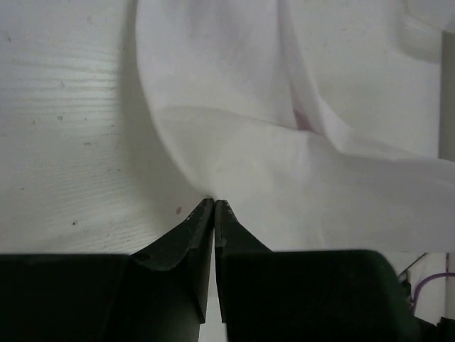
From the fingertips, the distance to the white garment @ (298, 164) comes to 5.7 in.
